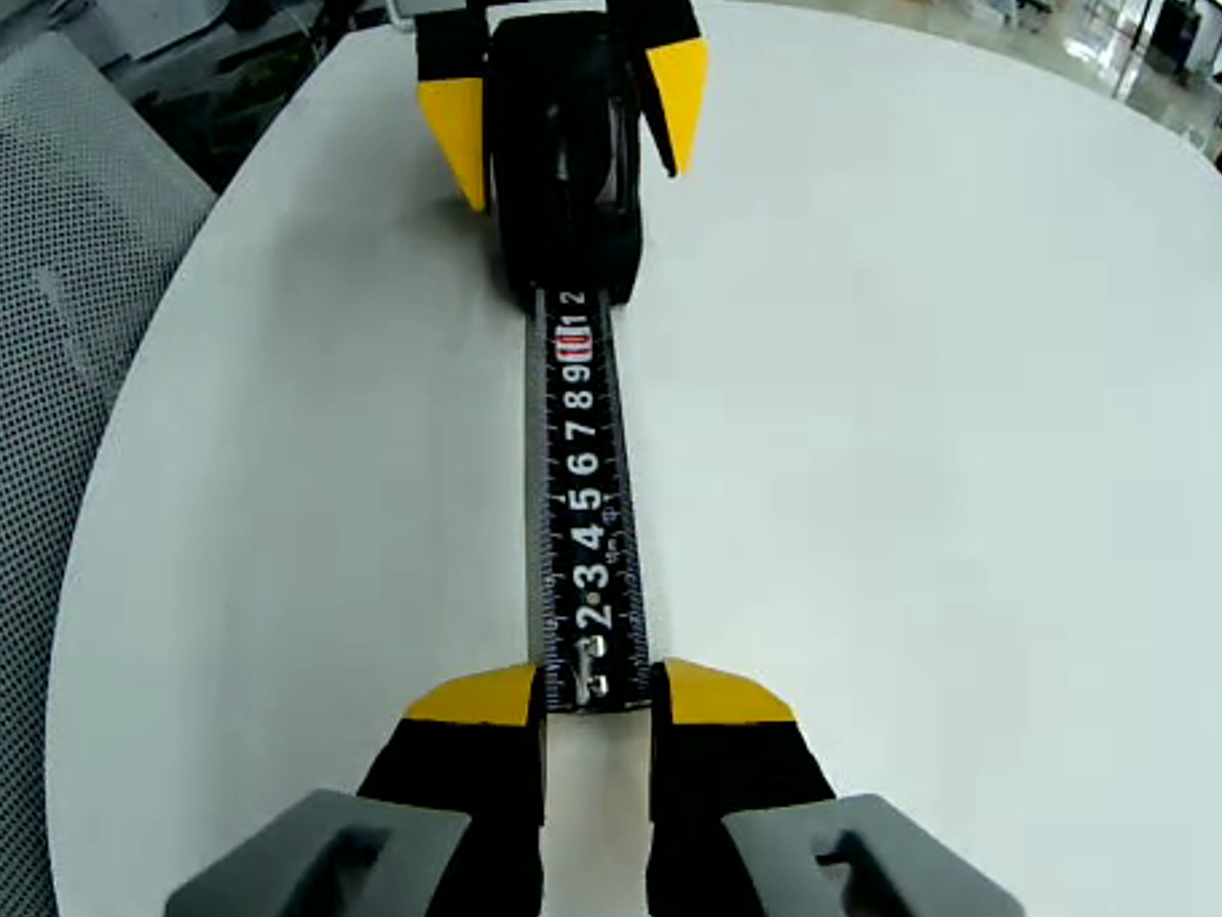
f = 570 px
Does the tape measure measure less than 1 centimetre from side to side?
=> No.
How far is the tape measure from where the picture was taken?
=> It's 11.5 centimetres away.
